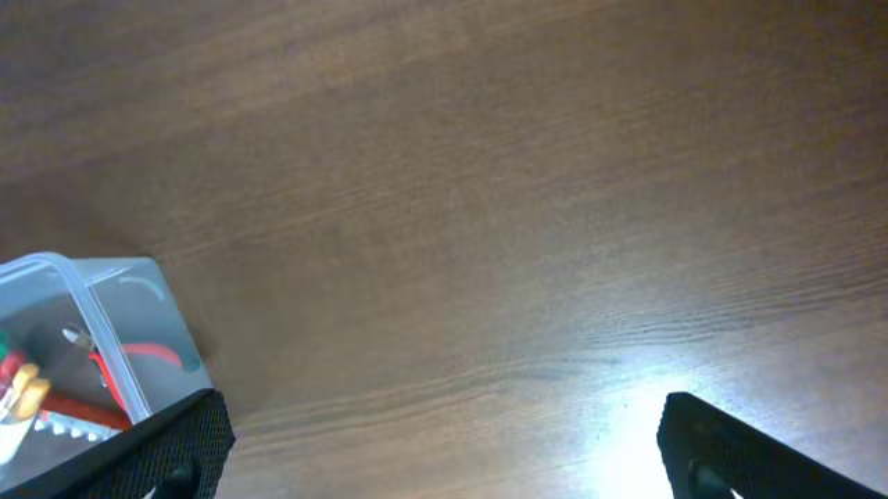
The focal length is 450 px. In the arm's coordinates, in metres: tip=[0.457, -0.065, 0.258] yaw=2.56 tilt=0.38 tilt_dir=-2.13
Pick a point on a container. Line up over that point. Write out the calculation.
Container: pixel (93, 297)
Going straight down, the gripper lands at: (444, 275)
Gap right in the picture: about -0.214 m
Gap up in the picture: about -0.006 m
Picture right, in the arm's axes = (cos(yaw), sin(yaw)) = (cos(2.56), sin(2.56)) = (-0.836, 0.549)
Picture up, in the arm's axes = (-sin(yaw), cos(yaw)) = (-0.549, -0.836)
Move = gap right * picture right + gap up * picture up = -0.214 * (-0.836, 0.549) + (-0.006) * (-0.549, -0.836) = (0.182, -0.112) m
Target = tip + move = (0.457, -0.065) + (0.182, -0.112) = (0.639, -0.177) m
Distance to move = sqrt(0.182^2 + (-0.112)^2) = 0.214 m
Lined up before moving (within 0.02 m)? 0.214 >= 0.02, so no
